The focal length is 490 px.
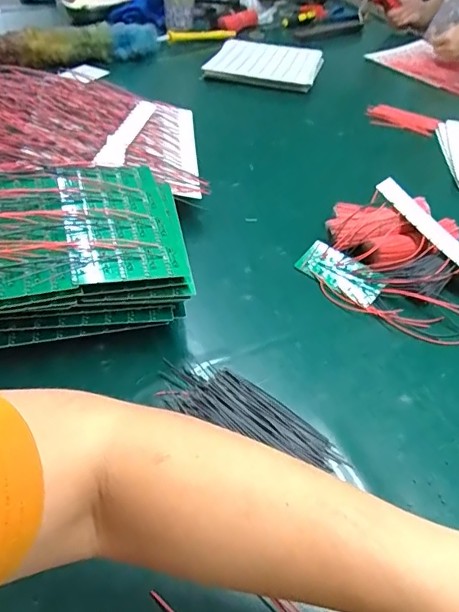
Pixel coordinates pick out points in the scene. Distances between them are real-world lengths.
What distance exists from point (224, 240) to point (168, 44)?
772 mm

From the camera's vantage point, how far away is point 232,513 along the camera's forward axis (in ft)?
0.73

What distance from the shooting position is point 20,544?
18.5 cm

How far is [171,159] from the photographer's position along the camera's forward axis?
65.5cm

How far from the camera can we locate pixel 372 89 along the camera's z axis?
102.2cm

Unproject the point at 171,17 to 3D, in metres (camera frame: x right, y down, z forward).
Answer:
(-0.142, -0.706, 1.196)

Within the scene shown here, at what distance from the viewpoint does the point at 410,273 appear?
0.54m

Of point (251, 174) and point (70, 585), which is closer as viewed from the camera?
point (70, 585)

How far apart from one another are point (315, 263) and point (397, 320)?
11.5 cm

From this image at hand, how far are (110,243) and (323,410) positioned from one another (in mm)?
246

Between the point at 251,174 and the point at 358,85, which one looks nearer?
the point at 251,174

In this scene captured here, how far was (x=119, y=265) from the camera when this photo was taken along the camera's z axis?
0.43 m

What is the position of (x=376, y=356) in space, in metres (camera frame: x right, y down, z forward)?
(0.146, 0.050, 0.486)

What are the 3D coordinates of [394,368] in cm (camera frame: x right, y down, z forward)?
(16.1, 6.1, 47.6)

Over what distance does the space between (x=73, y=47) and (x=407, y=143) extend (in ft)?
2.30

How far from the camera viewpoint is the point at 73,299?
41.3 cm

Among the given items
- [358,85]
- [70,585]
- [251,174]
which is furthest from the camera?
[358,85]

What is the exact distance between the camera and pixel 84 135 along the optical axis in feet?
2.08

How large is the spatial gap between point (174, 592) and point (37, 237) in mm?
304

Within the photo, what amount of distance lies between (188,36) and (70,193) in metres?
0.87

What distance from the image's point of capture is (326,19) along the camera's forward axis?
1338mm

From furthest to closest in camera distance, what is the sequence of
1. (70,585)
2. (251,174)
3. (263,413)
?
(251,174)
(263,413)
(70,585)
